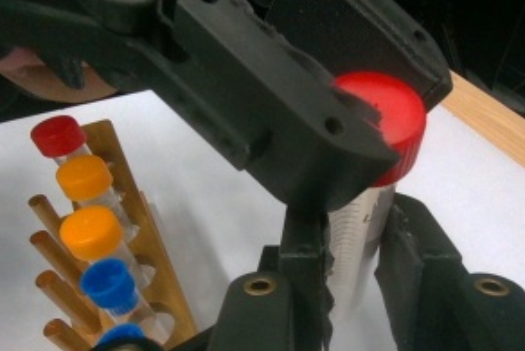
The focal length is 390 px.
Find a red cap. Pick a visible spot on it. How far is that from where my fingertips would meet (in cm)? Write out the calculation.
Where the fingertips would meet: at (344, 227), depth ~ 11.2 cm
Red cap: at (58, 137), depth ~ 18.0 cm
Forward = object depth - fingertip depth = 18.0 - 11.2 = 6.8 cm
Right of the fingertips ~ -12.7 cm
Down from the fingertips ~ -3.8 cm
Total distance = sqrt(forward**2 + right**2 + down**2) = sqrt(6.8**2 + (-12.7)**2 + (-3.8)**2) = 14.9 cm
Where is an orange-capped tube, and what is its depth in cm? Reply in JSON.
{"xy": [83, 173], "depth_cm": 17.3}
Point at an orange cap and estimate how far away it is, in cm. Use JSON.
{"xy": [90, 227], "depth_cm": 15.2}
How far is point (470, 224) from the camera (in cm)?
32.5
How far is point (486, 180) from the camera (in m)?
0.362
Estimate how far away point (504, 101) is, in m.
1.487
